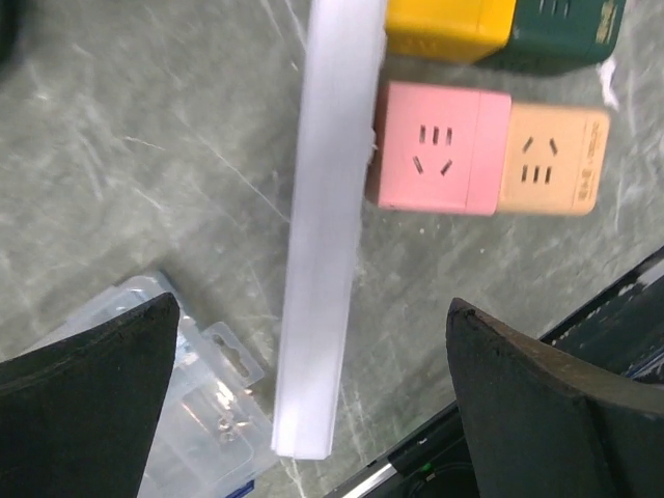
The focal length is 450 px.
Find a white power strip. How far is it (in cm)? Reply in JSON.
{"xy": [346, 30], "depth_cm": 18.0}
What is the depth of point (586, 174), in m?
0.23
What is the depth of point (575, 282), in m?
0.31
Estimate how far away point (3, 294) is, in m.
0.26
